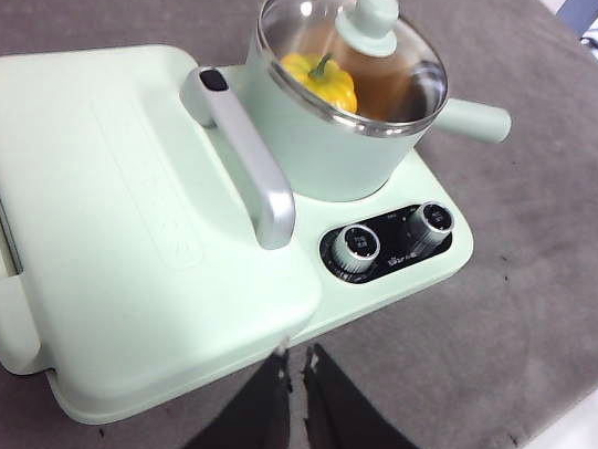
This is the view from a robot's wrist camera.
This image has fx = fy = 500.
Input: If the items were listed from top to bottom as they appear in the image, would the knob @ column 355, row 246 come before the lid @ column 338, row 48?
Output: No
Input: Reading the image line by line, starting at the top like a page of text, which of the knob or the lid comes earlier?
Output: The lid
